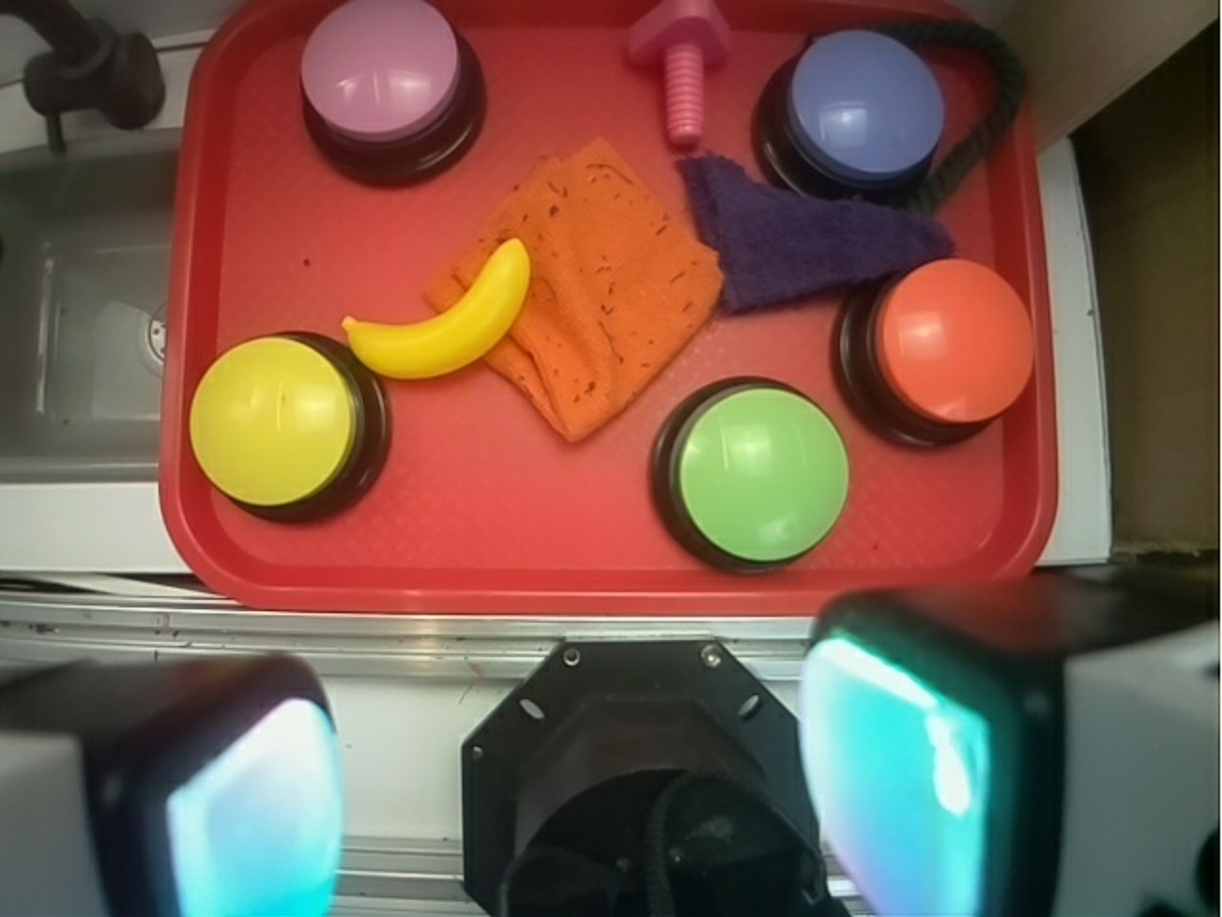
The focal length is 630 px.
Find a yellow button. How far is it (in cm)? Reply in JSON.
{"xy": [273, 409], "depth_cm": 24.5}
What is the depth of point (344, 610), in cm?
27.1
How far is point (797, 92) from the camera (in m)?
0.264
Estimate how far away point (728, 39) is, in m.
0.280
